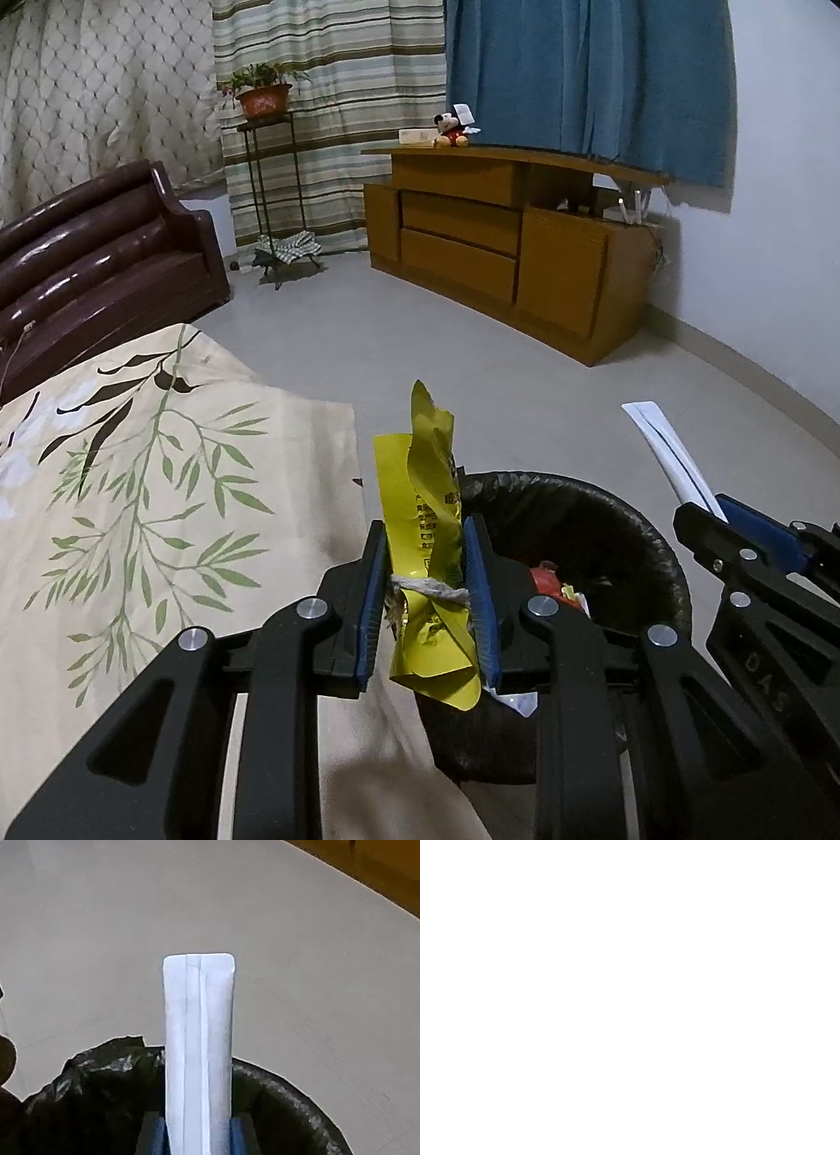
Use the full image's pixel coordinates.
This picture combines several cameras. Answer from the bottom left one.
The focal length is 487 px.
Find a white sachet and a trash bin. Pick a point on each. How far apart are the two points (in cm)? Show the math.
White sachet: at (199, 1085), depth ≈ 12.4 cm
Trash bin: at (302, 1132), depth ≈ 26.7 cm
Offset in the image plane ≈ 7.7 cm
Depth offset = 26.7 - 12.4 = 14.3 cm
Distance = √(offset in the image plane² + depth offset²) = √(7.7² + 14.3²) = 16.2 cm
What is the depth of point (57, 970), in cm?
121.2
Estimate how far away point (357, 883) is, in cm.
138.6
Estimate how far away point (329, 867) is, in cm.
146.8
